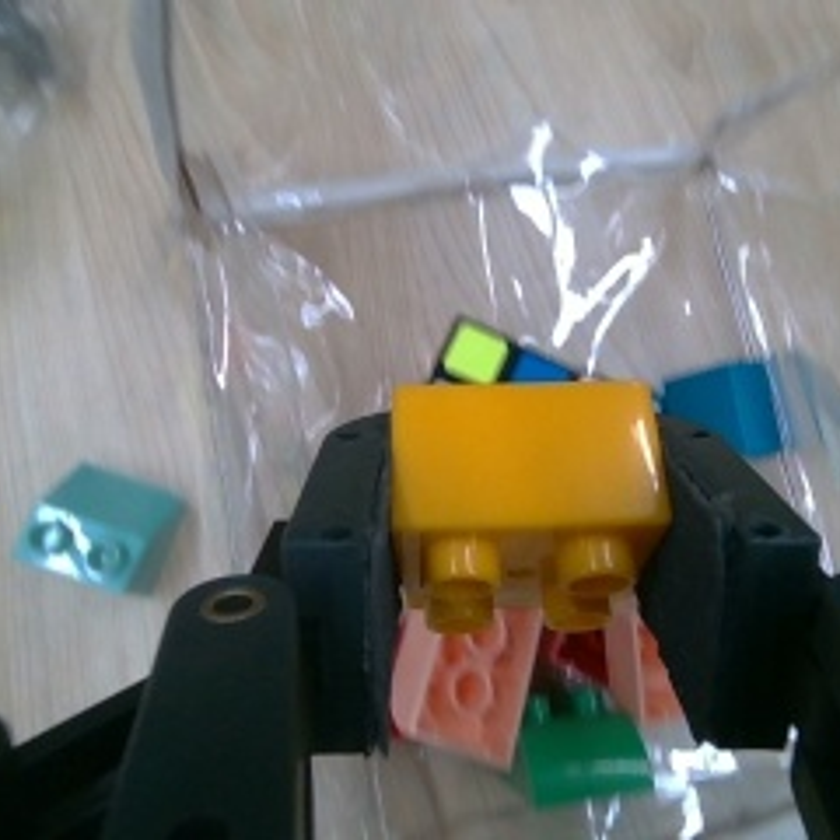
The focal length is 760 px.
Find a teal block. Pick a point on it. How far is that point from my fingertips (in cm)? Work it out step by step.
Where the fingertips would meet: pixel (514, 478), depth ≈ 11.2 cm
Teal block: pixel (103, 523), depth ≈ 20.9 cm
Forward = object depth - fingertip depth = 20.9 - 11.2 = 9.7 cm
Right of the fingertips ≈ -10.5 cm
Down from the fingertips ≈ 1.9 cm
Total distance = √(forward² + right² + down²) = √(9.7² + (-10.5)² + 1.9²) = 14.4 cm
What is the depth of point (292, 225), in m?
0.269
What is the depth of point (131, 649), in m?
0.228
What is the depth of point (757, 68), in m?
0.317
